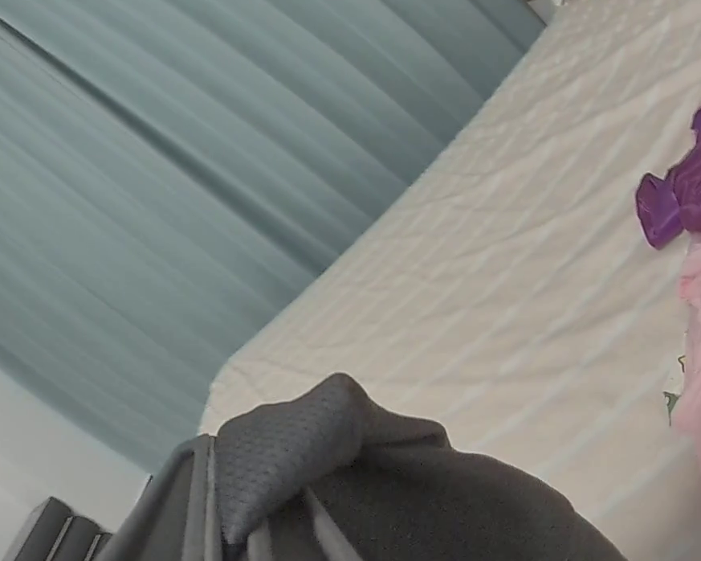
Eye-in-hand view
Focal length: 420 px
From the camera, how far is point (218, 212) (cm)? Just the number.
152.0
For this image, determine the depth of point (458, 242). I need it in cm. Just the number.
85.7
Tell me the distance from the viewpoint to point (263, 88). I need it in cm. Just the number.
132.2
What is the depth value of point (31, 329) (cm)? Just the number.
173.2
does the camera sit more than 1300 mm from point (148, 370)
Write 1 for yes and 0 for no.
1
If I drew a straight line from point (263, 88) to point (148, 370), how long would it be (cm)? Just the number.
144.5
